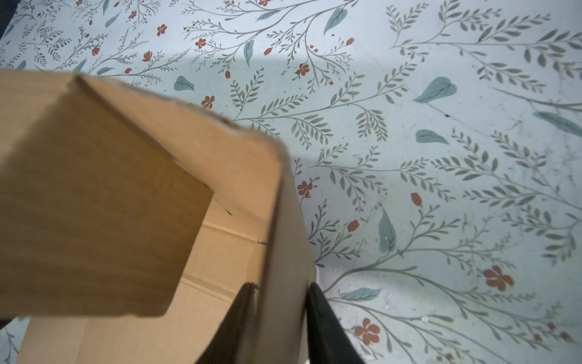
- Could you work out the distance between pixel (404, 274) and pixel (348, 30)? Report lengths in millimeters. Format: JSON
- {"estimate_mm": 210}
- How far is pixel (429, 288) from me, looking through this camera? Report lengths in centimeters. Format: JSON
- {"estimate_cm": 14.1}
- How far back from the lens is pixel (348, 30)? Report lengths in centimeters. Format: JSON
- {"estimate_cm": 20.2}
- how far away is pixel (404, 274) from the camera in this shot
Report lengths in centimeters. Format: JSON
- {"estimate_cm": 14.6}
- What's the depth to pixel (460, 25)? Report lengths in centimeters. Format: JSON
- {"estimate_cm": 17.5}
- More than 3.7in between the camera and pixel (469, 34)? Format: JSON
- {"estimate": true}
